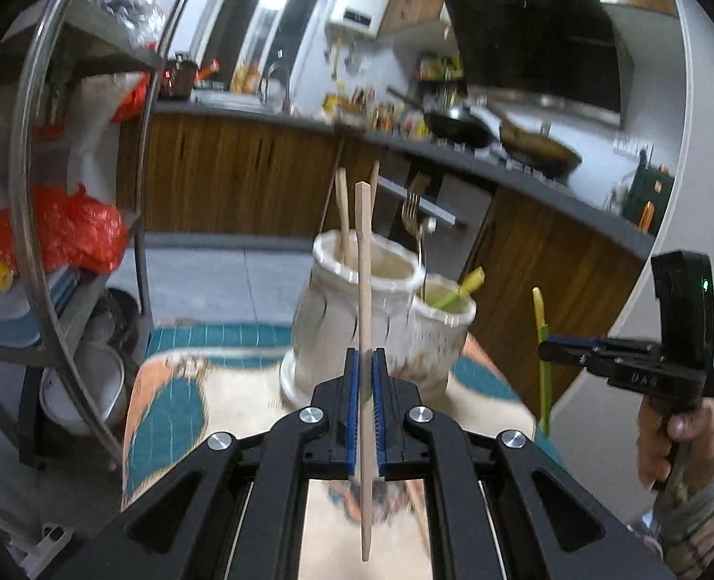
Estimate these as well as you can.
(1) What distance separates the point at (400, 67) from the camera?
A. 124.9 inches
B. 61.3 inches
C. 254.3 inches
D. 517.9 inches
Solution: B. 61.3 inches
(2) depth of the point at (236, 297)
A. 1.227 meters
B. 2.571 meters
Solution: A. 1.227 meters
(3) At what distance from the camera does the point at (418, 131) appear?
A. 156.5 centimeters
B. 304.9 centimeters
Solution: A. 156.5 centimeters
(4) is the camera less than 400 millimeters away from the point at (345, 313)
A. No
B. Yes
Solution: B. Yes
